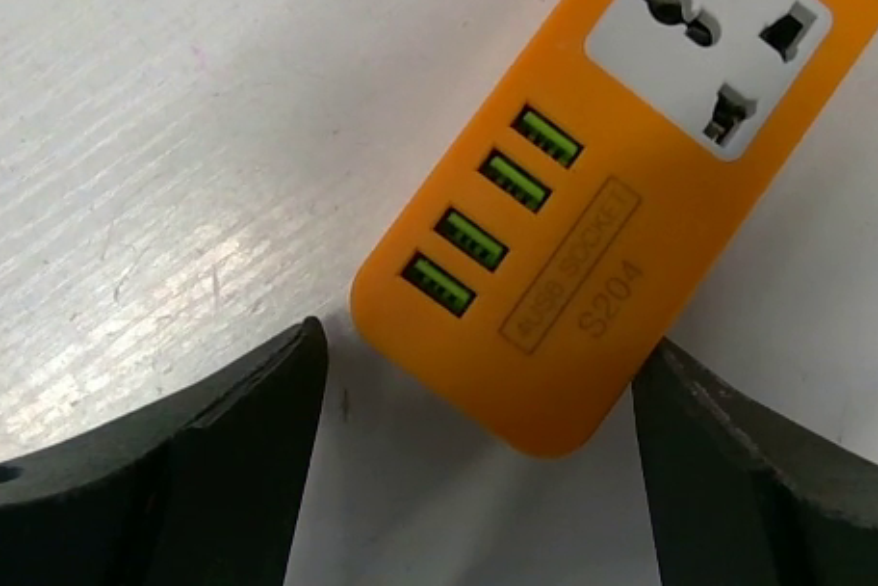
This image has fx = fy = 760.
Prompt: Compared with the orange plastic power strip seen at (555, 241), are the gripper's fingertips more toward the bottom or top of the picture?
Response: bottom

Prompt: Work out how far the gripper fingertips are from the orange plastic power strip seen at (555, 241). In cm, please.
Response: 3.3

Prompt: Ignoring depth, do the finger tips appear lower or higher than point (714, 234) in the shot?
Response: lower

